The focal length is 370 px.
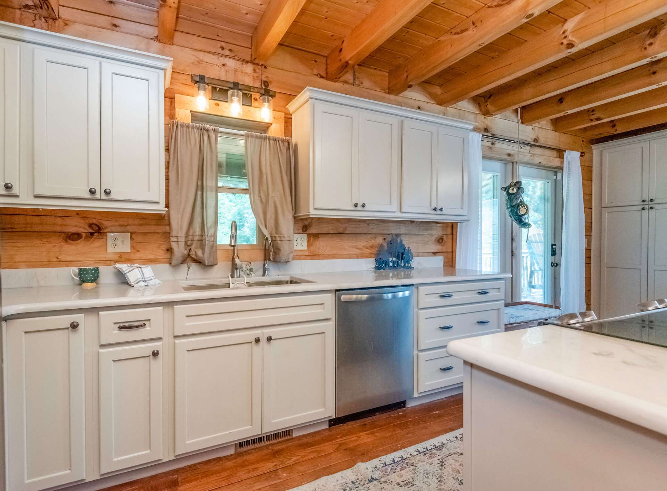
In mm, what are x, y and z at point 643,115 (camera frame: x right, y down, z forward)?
(3265, -1374, 3865)

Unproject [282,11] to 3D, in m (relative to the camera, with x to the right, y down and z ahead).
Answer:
(-0.29, -1.34, 2.09)

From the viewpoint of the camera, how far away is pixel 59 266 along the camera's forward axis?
6.91ft

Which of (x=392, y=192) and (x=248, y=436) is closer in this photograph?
(x=248, y=436)

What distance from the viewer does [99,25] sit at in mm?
2207

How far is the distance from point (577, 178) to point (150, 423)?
468 centimetres

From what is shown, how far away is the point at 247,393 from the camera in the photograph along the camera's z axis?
2021 millimetres

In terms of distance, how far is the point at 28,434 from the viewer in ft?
5.28

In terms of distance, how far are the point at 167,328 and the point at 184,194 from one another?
89 centimetres

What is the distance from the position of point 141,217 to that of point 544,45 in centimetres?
292

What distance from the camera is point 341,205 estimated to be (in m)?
2.62

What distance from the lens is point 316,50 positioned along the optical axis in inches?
112

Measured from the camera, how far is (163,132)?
2.12m

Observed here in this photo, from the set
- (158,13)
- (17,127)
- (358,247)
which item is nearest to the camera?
(17,127)

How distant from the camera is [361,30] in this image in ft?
8.07

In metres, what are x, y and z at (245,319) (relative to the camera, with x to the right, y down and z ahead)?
(-0.48, 0.41, 2.01)

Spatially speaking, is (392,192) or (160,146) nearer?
(160,146)

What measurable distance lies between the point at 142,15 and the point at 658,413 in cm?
297

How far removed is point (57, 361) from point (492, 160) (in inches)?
153

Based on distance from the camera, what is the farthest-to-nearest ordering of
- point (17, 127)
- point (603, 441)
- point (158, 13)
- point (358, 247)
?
point (358, 247)
point (158, 13)
point (17, 127)
point (603, 441)

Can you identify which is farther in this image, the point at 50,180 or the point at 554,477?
the point at 50,180

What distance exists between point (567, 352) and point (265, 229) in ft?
6.63

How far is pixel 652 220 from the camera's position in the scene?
12.8 feet
